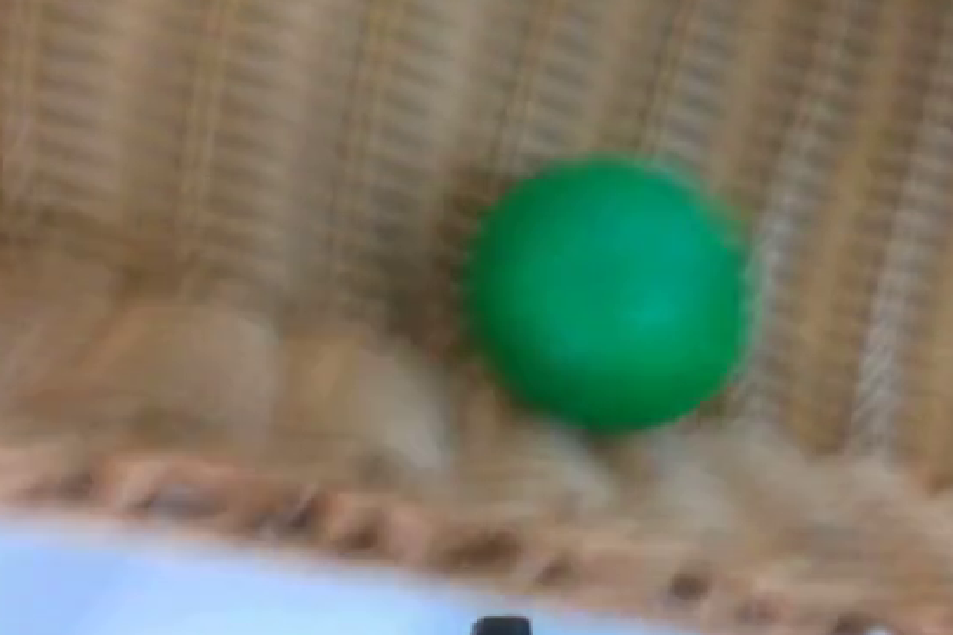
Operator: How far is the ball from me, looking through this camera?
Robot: 5.9 inches
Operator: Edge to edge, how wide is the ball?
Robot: 1.7 inches
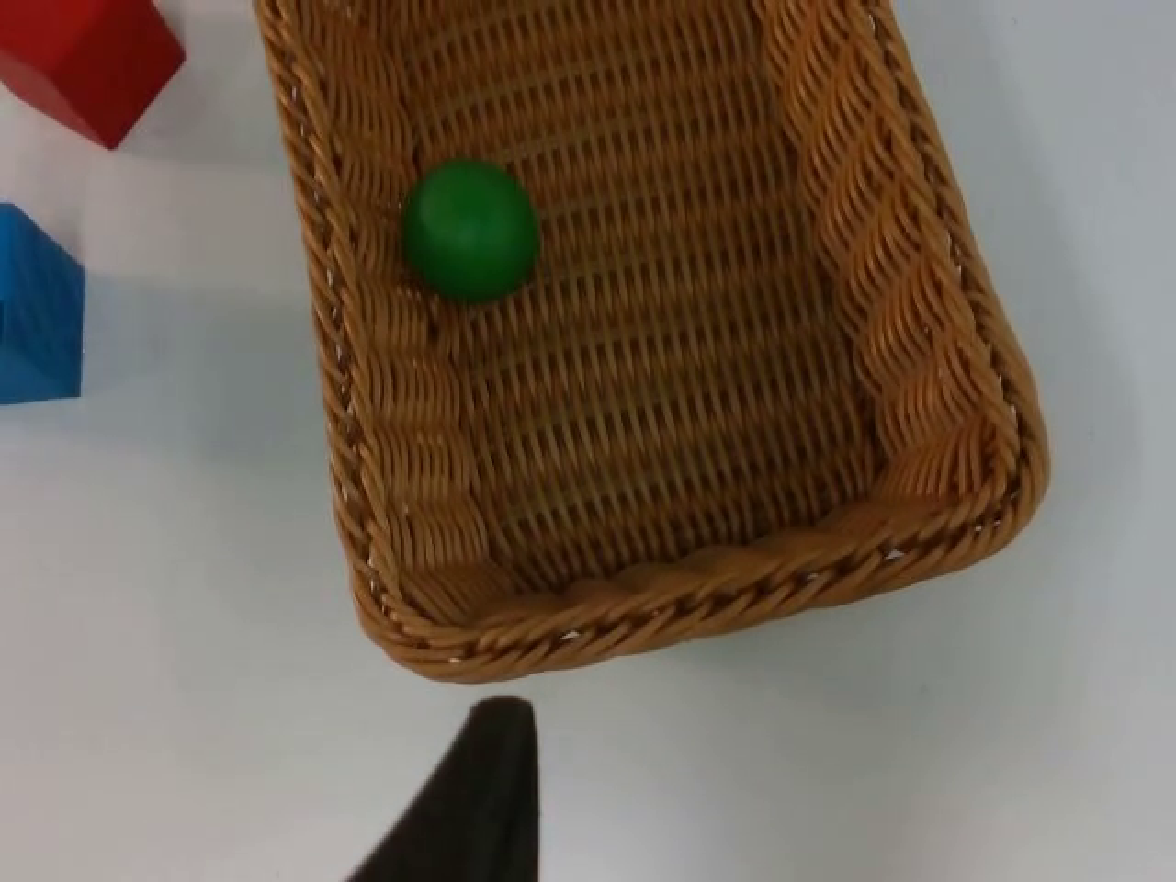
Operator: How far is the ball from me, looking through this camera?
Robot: 13.5 inches
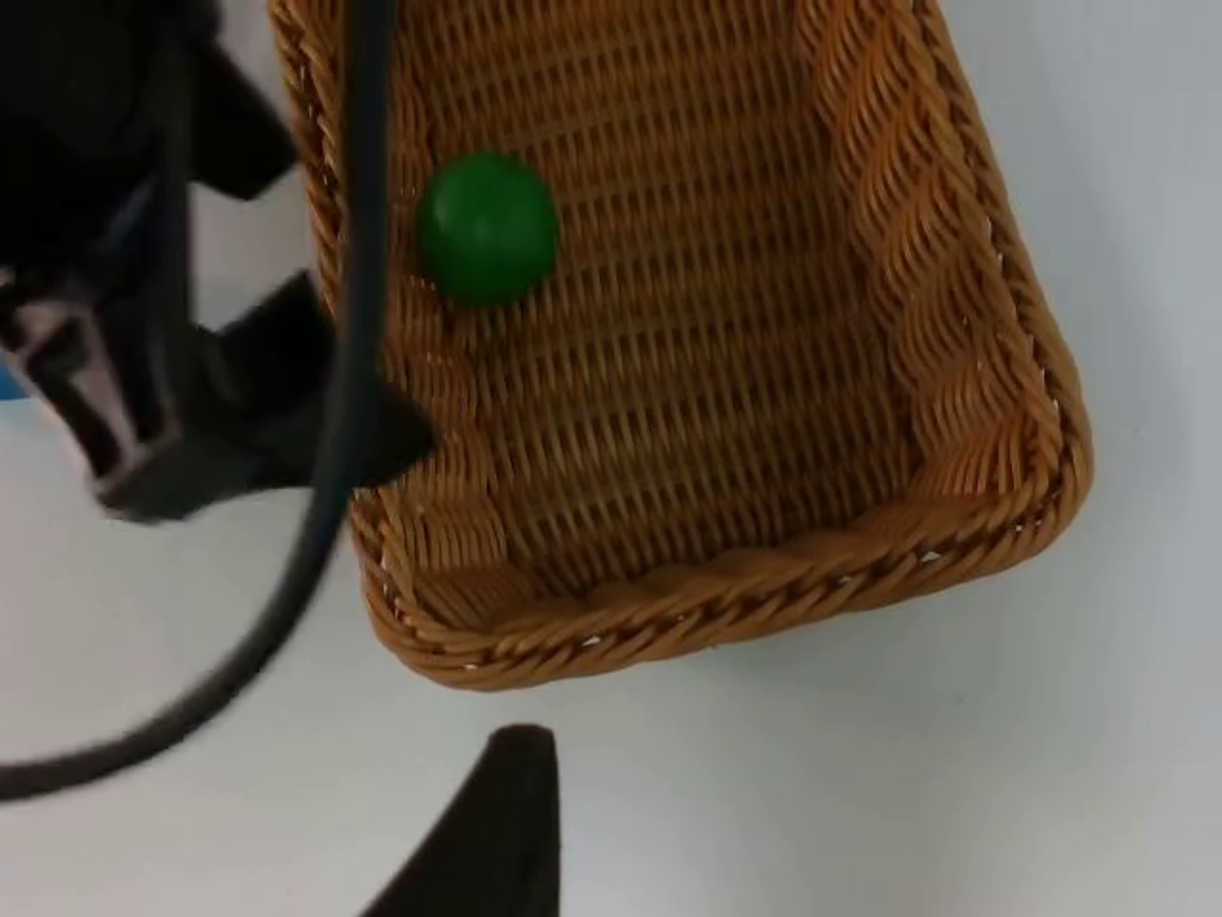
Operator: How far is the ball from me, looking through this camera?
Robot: 13.4 inches
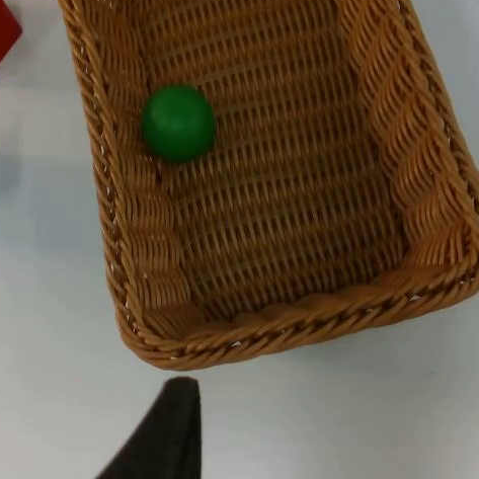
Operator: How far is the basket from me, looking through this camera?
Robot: 12.4 inches
